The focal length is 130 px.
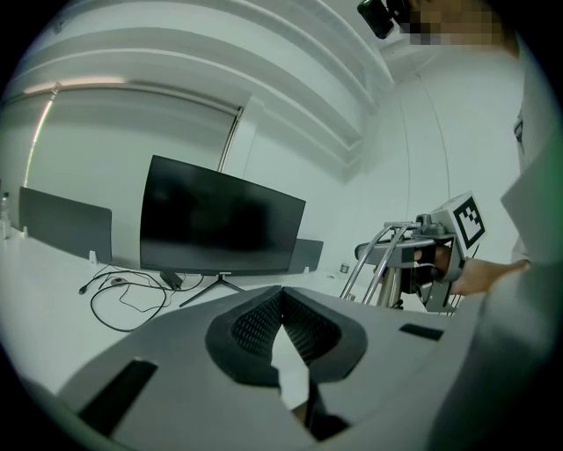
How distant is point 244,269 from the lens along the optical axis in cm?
50.8

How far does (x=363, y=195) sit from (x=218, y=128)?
3.922 ft

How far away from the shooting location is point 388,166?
0.862m

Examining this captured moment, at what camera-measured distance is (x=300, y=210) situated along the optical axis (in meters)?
0.604

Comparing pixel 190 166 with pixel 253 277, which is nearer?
pixel 190 166

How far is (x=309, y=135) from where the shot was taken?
846 mm

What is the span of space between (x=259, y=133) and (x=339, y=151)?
732mm

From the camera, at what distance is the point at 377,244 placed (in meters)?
0.152

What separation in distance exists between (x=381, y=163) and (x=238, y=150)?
1102 mm

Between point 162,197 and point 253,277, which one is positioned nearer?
point 162,197

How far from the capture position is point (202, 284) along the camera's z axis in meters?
0.482

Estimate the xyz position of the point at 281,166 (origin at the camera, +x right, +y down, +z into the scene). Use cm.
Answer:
(-0.6, -34.9, 76.5)

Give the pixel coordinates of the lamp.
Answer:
(387,263)

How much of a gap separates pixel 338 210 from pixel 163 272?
47.71 inches

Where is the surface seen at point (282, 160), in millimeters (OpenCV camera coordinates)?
(4, -384, 766)

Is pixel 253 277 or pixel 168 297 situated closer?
pixel 168 297

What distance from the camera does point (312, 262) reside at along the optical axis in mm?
925

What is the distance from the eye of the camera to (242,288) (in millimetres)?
547
